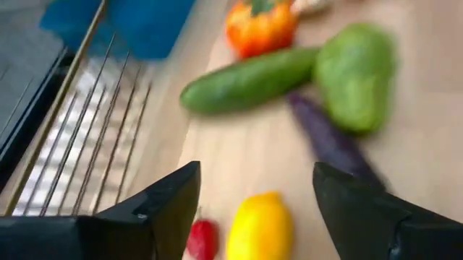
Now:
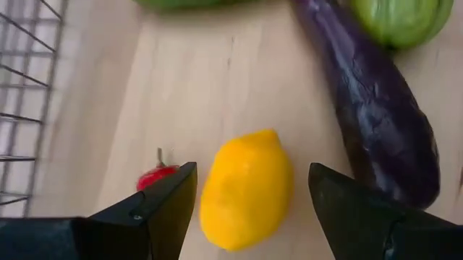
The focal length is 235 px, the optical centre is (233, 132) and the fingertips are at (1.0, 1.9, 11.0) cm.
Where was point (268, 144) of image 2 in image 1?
[274, 200]
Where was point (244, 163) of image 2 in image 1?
[257, 213]
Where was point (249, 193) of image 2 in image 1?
[262, 236]
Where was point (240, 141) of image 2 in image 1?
[255, 198]
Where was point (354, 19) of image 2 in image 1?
[327, 115]
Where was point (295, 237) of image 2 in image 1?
out of view
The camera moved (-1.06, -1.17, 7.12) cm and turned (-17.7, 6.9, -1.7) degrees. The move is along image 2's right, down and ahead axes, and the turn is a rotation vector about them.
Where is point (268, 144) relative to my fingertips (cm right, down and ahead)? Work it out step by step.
In image 1: (274, 200)
Lens distortion: small
With the camera's turn undone = (274, 200) rotated by (17.7, -6.9, 1.7) degrees = (243, 126)
Disparity in x = 243 − 268 = -25 px
Pixels from centre = 243 − 233 = 10 px
Depth = (focal length × move right − pixels from centre × move ahead) / disparity = (235 × (-1.06) − 10 × 7.12) / (-25) = (-249.1 − 71.2) / (-25) = -320.3 / (-25) = 12.8 cm
Right of the camera = (x − centre x) × depth / focal length = (268 − 233) × 12.8 / 235 = 1.9 cm
Down from the camera = (y − centre y) × depth / focal length = (144 − 132) × 12.8 / 235 = 0.7 cm
From the fingertips = (right, down, depth) − fingertips = (1.9, 0.7, 12.8) − (1.0, 1.9, 11.0) = (0.9, -1.2, 1.8) cm
Between the fingers? no
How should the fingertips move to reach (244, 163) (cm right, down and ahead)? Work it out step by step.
In image 1: (257, 213)
Lens distortion: small
With the camera's turn undone = (257, 213) rotated by (17.7, -6.9, 1.7) degrees = (227, 137)
Disparity in y = 137 − 163 = -26 px
Pixels from centre = 137 − 132 = 5 px
Depth = (focal length × move down − pixels from centre × move ahead) / disparity = (235 × (-1.17) − 5 × 7.12) / (-26) = (-274.95 − 35.6) / (-26) = -310.55 / (-26) = 11.9 cm
Right of the camera = (x − centre x) × depth / focal length = (244 − 233) × 11.9 / 235 = 0.6 cm
Down from the camera = (y − centre y) × depth / focal length = (163 − 132) × 11.9 / 235 = 1.6 cm
From the fingertips = (right, down, depth) − fingertips = (0.6, 1.6, 11.9) − (1.0, 1.9, 11.0) = (-0.4, -0.3, 0.9) cm
Between the fingers? maybe
